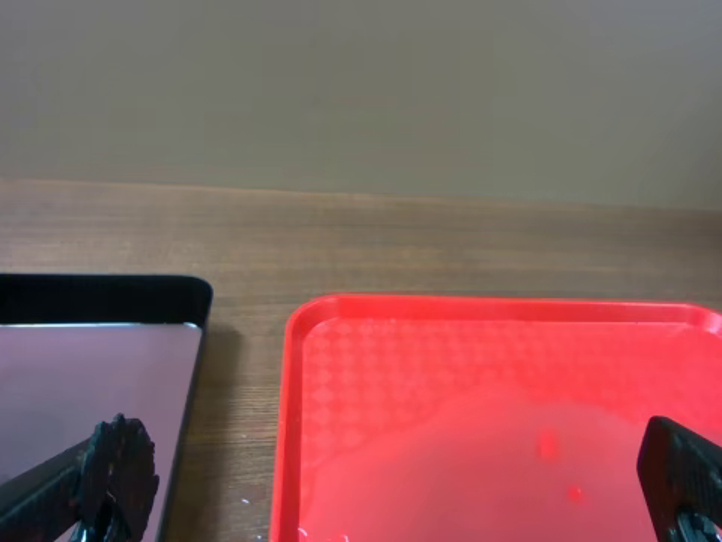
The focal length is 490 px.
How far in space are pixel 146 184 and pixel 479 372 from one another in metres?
0.45

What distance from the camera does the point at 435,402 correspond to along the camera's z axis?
0.33 meters

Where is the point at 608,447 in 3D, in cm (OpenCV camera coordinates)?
(16.3, 11.6, 30.8)

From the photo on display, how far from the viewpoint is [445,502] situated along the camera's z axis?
0.878 ft

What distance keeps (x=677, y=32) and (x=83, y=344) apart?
2.246 feet

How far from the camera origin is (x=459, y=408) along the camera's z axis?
1.068 feet

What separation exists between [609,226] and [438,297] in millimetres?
336

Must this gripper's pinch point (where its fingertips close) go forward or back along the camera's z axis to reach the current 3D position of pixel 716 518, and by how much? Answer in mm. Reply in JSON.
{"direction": "back", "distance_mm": 26}

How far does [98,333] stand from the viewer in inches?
14.26

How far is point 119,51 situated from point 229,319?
1.074ft

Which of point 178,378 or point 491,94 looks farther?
point 491,94

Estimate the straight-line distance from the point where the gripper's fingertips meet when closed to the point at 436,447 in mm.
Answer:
221

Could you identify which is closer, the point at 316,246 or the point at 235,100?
the point at 316,246

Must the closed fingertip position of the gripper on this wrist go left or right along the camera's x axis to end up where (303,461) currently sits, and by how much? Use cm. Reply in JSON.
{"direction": "left", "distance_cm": 3.9}

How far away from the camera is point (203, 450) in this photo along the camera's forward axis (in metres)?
0.29

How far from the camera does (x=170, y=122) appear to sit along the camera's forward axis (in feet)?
1.84

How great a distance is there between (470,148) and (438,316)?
0.941 ft

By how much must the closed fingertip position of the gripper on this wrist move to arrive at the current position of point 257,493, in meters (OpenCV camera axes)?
(-0.062, 0.086, 0.172)

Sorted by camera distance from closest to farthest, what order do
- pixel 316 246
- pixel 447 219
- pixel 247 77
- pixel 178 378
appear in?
pixel 178 378, pixel 316 246, pixel 247 77, pixel 447 219

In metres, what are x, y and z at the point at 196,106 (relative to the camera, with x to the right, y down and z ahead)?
(-0.181, -0.183, 0.556)

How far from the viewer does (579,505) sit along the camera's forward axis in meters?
0.27

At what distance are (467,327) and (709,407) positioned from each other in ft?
0.63

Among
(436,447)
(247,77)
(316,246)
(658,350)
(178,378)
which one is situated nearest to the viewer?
(436,447)

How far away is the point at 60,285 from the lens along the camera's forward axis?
0.35 m

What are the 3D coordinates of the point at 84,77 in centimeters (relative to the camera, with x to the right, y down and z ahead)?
(-28.8, -20.3, 53.1)

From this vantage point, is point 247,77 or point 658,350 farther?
point 247,77

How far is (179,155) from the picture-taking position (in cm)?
58.4
